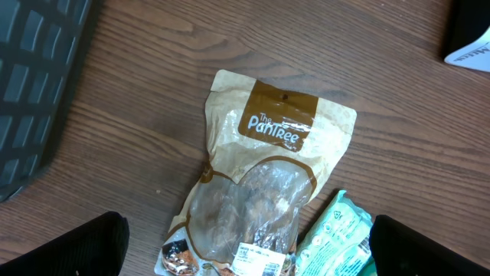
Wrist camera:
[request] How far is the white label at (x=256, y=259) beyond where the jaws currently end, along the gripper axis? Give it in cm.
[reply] approx. 9.9 cm
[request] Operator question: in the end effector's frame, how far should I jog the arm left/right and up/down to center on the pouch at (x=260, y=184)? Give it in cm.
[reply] right by 1.5 cm, then down by 7.6 cm
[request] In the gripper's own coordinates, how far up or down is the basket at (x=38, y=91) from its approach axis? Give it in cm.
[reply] up by 2.1 cm
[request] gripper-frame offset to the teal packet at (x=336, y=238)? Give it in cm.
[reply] right by 9.9 cm, then down by 14.4 cm, then forward by 12.4 cm
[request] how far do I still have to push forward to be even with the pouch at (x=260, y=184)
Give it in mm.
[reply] approx. 130 mm
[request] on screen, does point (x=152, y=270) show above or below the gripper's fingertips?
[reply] below
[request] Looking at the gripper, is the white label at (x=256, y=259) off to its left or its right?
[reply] right
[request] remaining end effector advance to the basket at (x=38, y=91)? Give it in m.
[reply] approx. 0.118 m
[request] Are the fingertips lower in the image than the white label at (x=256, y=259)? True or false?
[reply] false
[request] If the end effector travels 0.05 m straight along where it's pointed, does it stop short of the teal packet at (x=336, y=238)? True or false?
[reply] true
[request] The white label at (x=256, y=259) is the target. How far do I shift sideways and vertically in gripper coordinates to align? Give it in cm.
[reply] right by 1.2 cm, then down by 14.6 cm
